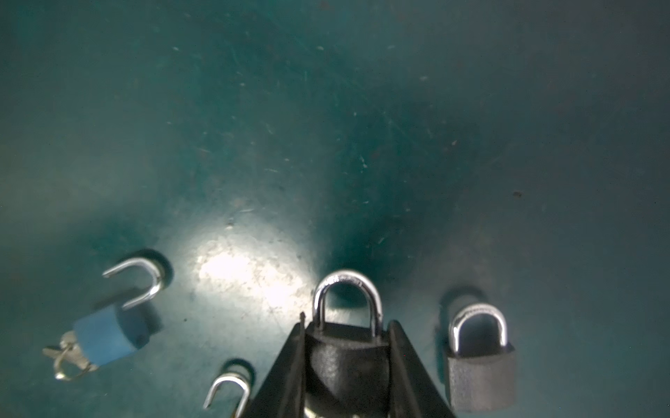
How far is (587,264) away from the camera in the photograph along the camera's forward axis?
112mm

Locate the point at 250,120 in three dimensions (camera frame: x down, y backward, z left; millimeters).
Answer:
(-33, -102, 42)

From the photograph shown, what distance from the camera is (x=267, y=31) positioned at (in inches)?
3.78

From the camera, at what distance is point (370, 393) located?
80 millimetres

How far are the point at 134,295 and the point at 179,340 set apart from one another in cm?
3.1

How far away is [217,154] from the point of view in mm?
105

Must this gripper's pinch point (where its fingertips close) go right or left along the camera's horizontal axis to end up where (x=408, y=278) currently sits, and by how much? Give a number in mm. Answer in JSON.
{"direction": "right", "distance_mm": 30}

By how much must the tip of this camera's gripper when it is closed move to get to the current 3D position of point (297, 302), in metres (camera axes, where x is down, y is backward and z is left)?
(-0.003, -0.023, 0.024)

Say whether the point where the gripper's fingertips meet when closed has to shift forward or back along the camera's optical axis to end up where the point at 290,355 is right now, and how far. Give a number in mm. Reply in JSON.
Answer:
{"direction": "back", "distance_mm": 17}

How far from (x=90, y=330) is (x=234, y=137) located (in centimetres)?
11.0

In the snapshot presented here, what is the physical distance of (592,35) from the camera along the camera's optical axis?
0.311 feet

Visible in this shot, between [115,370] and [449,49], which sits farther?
[115,370]

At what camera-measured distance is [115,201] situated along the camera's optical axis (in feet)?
0.360

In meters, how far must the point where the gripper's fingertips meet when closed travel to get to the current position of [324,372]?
0.015

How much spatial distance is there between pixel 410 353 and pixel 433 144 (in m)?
0.077

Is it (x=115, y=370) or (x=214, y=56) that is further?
(x=115, y=370)

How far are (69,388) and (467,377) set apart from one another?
20.9 cm

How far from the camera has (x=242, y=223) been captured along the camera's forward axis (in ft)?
0.363

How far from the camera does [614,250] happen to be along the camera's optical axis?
4.36 inches

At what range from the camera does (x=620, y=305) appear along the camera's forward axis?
0.380ft

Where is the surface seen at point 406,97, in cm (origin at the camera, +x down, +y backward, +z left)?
(-4.1, -10.0, -2.5)

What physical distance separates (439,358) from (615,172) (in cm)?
11.5

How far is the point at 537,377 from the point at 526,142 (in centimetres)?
11.5

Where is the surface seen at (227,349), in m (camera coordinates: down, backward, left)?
(0.073, -0.123, 0.063)
